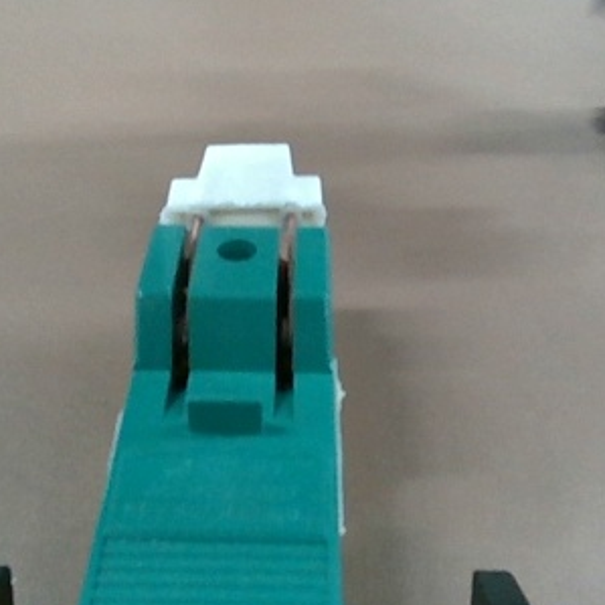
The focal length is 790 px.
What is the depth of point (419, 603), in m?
0.16
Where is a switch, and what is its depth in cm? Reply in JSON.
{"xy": [225, 472], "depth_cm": 14.5}
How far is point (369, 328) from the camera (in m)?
0.23
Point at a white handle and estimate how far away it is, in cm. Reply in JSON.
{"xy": [245, 189], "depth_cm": 19.3}
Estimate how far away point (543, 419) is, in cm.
19.8
